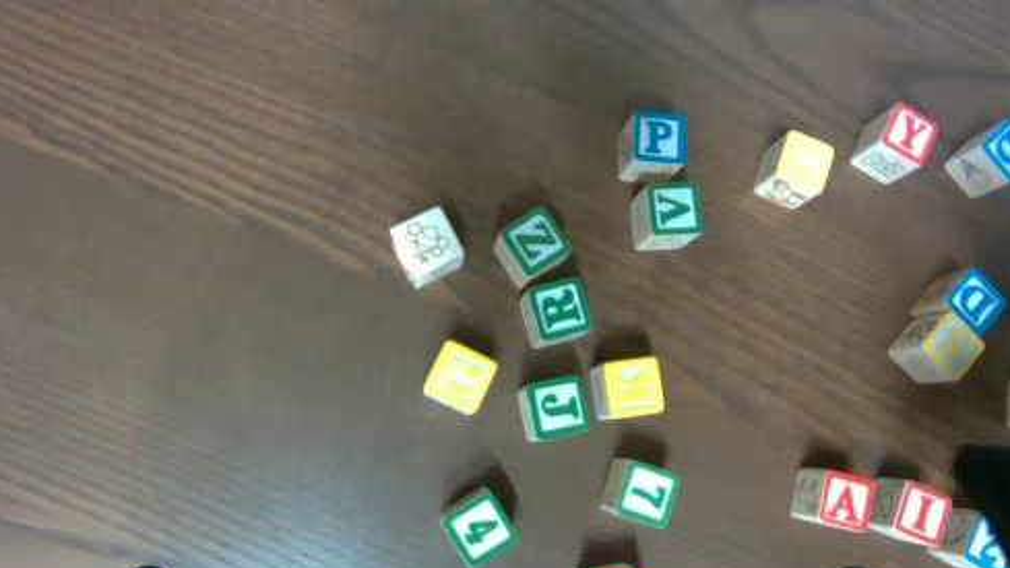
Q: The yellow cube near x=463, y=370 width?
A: About 3.0 centimetres, judging by the image.
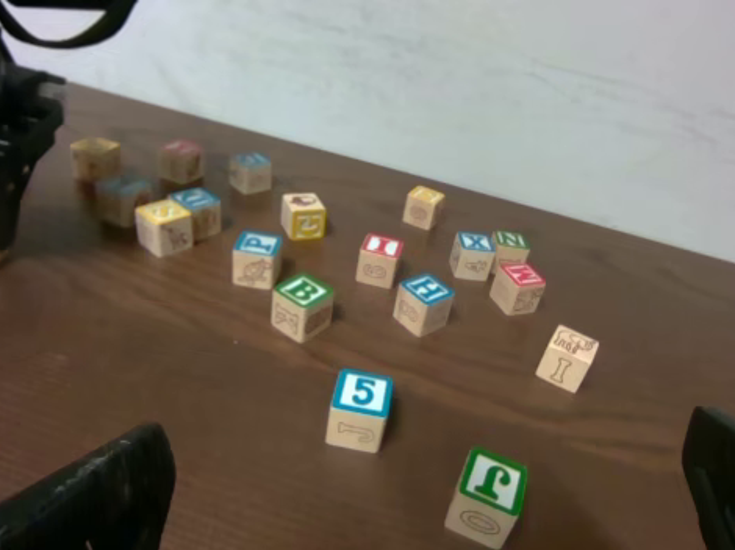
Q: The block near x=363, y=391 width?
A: About 3.0 centimetres, judging by the image.
